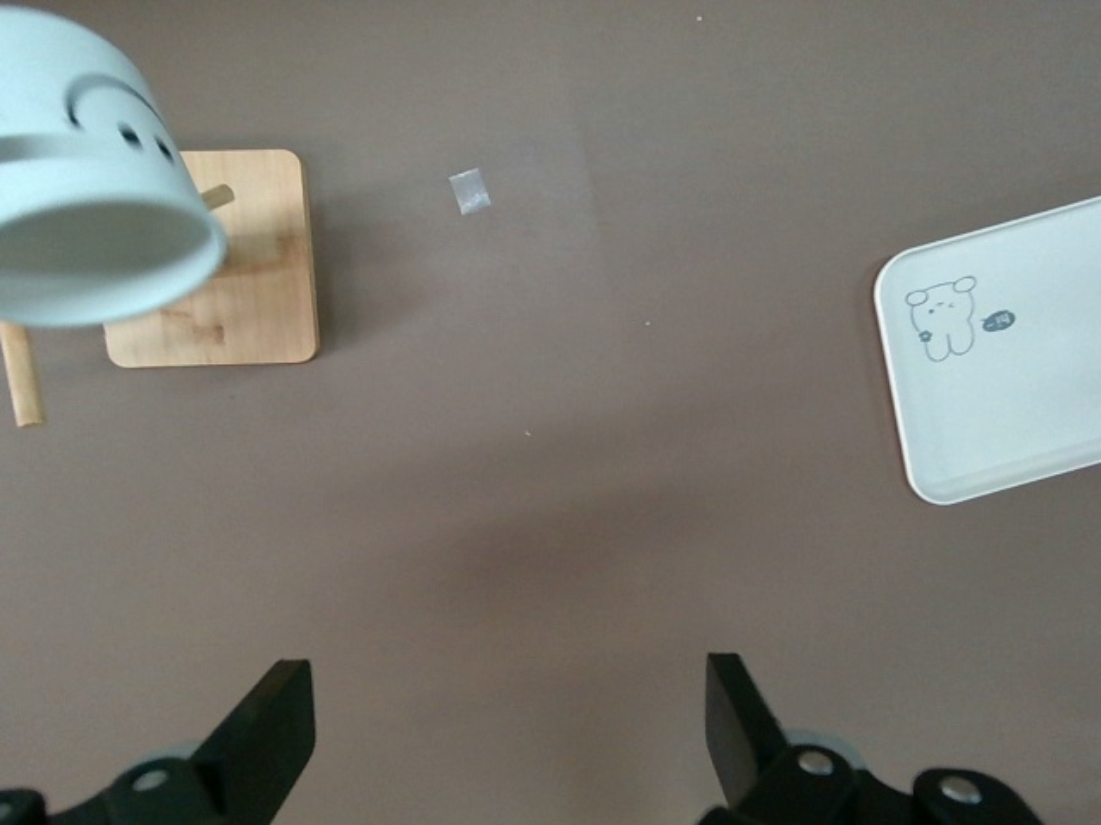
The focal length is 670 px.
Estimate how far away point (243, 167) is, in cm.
49.1
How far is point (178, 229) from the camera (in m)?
0.29
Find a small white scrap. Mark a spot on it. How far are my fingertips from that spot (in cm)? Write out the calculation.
Where the fingertips would meet: at (514, 671), depth ≈ 16.4 cm
Small white scrap: at (468, 184), depth ≈ 51.2 cm
Forward = object depth − fingertip depth = 51.2 − 16.4 = 34.8 cm
Right of the fingertips ≈ -5.7 cm
Down from the fingertips ≈ -24.3 cm
Straight-line distance = √(forward² + right² + down²) = √(34.8² + (-5.7)² + (-24.3)²) = 42.8 cm
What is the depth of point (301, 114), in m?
0.50
